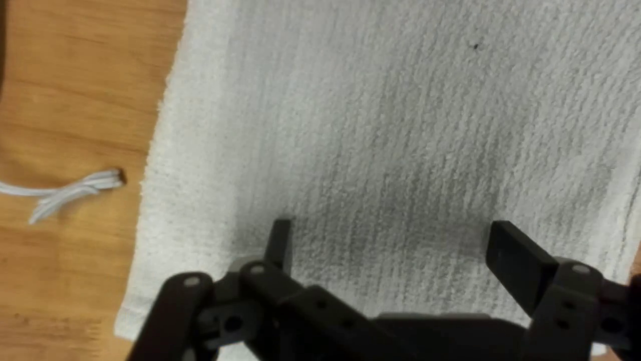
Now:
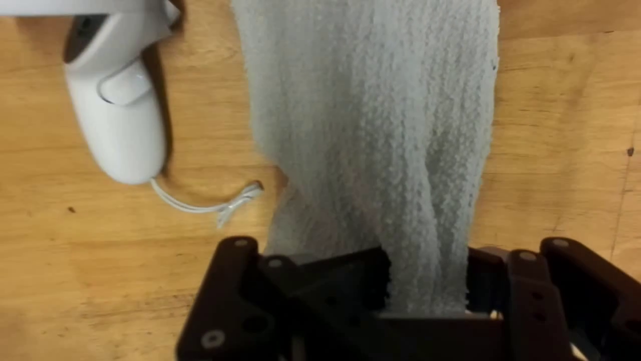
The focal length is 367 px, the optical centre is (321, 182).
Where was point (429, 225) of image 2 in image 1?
moved
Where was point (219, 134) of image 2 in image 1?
[73, 86]
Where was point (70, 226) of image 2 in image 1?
out of view
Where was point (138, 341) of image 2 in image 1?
out of view
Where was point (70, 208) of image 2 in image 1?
out of view
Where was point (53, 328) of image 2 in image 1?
out of view
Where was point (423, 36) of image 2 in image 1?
out of view
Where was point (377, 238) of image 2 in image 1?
moved
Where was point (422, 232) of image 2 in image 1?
moved
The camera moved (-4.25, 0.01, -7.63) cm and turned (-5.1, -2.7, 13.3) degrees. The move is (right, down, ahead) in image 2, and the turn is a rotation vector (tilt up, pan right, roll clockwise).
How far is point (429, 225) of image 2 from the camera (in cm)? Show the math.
Same point in image 1: it moved, so can't triangulate
Depth ≈ 12.0 cm
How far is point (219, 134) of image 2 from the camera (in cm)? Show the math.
Same point in image 1: (73, 86)
Lens distortion: small
With the camera's turn undone = (73, 86) rotated by (5.1, 2.7, -13.3) degrees = (74, 112)
Parallax in x = 74 − 219 = -145 px
Pixels from centre = 74 − 321 = -247 px
Depth = (focal length × move right − pixels from centre × move ahead) / parallax = (367 × (-4.25) − (-247) × (-7.63)) / (-145) = (-1559.75 − 1884.61) / (-145) = -3444.36 / (-145) = 23.8 cm
